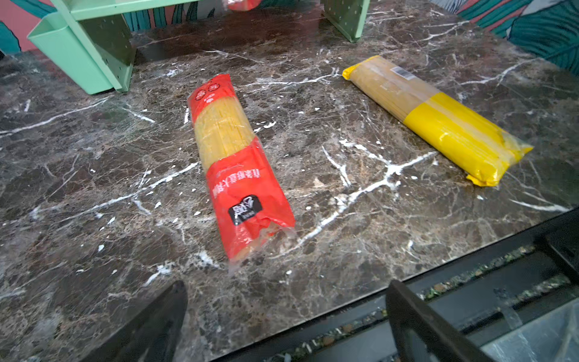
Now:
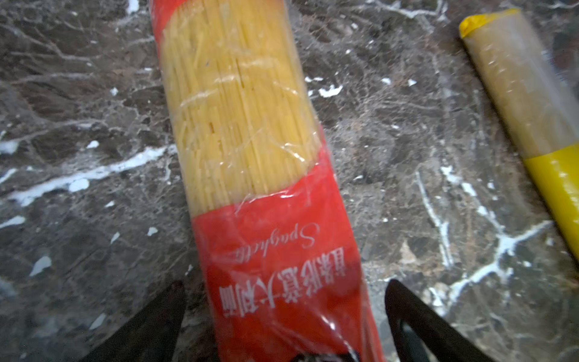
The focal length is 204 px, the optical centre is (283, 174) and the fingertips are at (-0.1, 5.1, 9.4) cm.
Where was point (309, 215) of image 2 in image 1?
[243, 159]
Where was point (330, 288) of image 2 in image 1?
[249, 179]
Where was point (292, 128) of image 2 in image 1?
[238, 136]
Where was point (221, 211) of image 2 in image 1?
[211, 166]
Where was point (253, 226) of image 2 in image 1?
[221, 166]
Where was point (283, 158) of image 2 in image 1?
[233, 145]
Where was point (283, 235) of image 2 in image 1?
[232, 166]
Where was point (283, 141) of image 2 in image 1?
[233, 140]
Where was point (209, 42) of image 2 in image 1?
[208, 120]
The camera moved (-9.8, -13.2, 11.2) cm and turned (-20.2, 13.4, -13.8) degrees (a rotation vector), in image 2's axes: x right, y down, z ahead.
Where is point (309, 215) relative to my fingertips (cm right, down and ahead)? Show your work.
Match in image 1: (243, 159)
Lens distortion: small
Corrected for the turn = (243, 159) rotated by (20.2, -13.4, 13.8) degrees = (198, 59)
Shift in y = 59 - 215 = -156 px
Pixels from centre = 59 - 174 = -115 px
Depth = (focal length * move down - pixels from centre * move ahead) / shift = (204 * (-13.2) - (-115) * 11.2) / (-156) = (-2692.8 - (-1288)) / (-156) = -1404.8 / (-156) = 9.0 cm
Right of the camera = (x - centre x) * depth / focal length = (309 - 283) * 9.0 / 204 = 1.1 cm
Down from the camera = (y - centre y) * depth / focal length = (215 - 174) * 9.0 / 204 = 1.8 cm
From the fingertips = (right, down, depth) - fingertips = (1.1, 1.8, 9.0) - (-0.1, 5.1, 9.4) = (1.2, -3.3, -0.4) cm
Between the fingers? no
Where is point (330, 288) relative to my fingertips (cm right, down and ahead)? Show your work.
Match in image 1: (249, 179)
Lens distortion: small
Corrected for the turn = (249, 179) rotated by (20.2, -13.4, 13.8) degrees = (202, 86)
Shift in y = 86 - 288 = -202 px
Pixels from centre = 86 - 174 = -88 px
Depth = (focal length * move down - pixels from centre * move ahead) / shift = (204 * (-13.2) - (-88) * 11.2) / (-202) = (-2692.8 - (-985.6)) / (-202) = -1707.2 / (-202) = 8.5 cm
Right of the camera: about 1.9 cm
Down from the camera: about 4.4 cm
From the fingertips = (right, down, depth) - fingertips = (1.9, 4.4, 8.5) - (-0.1, 5.1, 9.4) = (2.0, -0.7, -0.9) cm
Between the fingers? maybe
